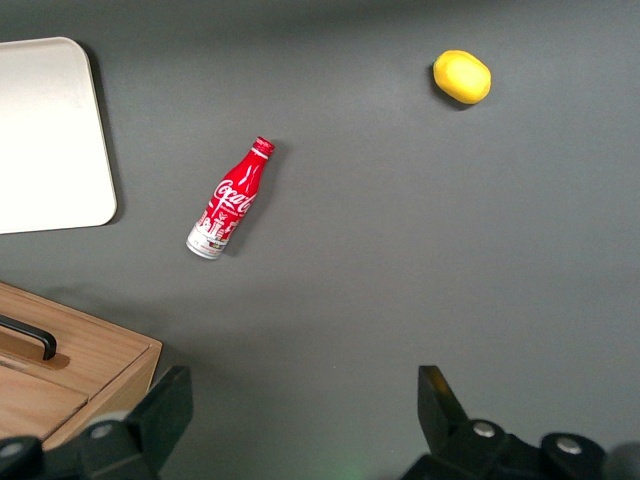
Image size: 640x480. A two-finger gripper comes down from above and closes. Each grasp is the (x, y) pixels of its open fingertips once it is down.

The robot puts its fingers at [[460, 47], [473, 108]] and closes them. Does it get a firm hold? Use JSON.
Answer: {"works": true}

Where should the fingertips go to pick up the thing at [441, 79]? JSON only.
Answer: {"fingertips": [[445, 102], [475, 53]]}

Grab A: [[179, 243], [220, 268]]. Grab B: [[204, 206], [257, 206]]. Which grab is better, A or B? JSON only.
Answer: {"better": "B", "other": "slips"}

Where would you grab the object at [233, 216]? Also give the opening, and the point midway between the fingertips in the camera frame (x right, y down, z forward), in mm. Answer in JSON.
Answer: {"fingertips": [[214, 184], [256, 210]], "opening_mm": 73, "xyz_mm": [-133, -64, 577]}

